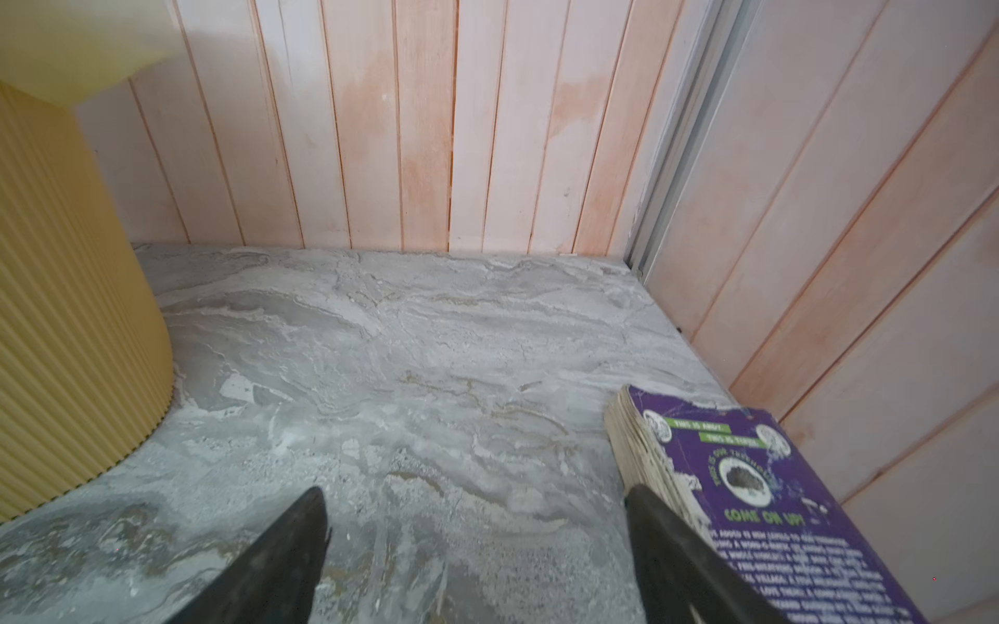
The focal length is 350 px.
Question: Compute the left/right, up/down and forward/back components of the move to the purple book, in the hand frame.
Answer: Go 7.0 in to the right, 4.4 in down and 2.3 in forward.

